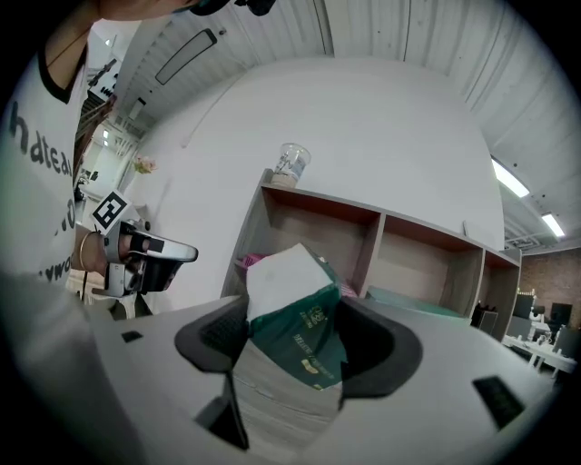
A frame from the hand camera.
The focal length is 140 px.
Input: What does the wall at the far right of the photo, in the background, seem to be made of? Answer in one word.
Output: Brick
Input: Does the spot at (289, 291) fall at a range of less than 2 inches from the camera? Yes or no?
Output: no
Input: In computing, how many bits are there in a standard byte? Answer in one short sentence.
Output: A standard byte has eight bits.
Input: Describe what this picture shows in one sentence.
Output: A fisheye view from a gripper shows a green and white package in front of an open shelf unit, with a person in a white shirt at the left and an office-like space in the background.
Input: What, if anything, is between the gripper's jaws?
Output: A green and white package is between the gripper's jaws.
